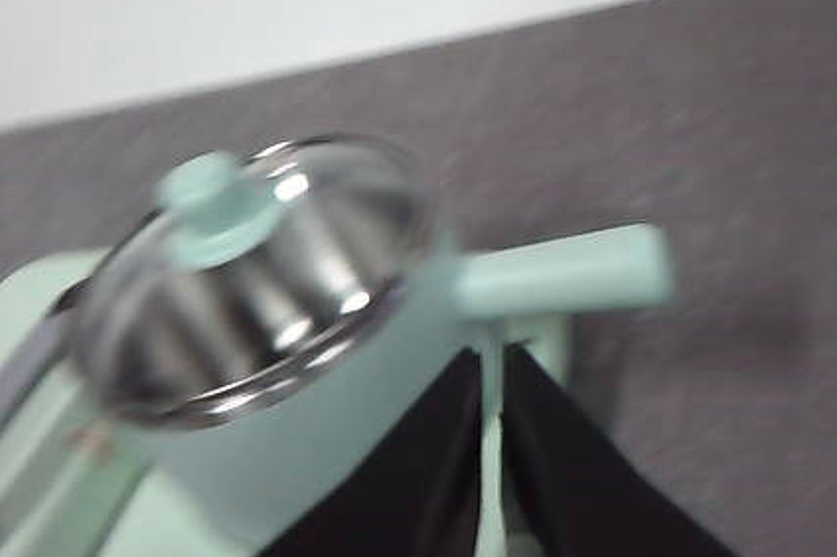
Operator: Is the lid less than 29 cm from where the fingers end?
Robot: Yes
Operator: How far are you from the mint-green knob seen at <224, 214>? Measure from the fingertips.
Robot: 23.8 cm away.
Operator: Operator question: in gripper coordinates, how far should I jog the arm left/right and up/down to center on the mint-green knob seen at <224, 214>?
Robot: It's 10.1 cm left and 6.9 cm down in the gripper's frame.
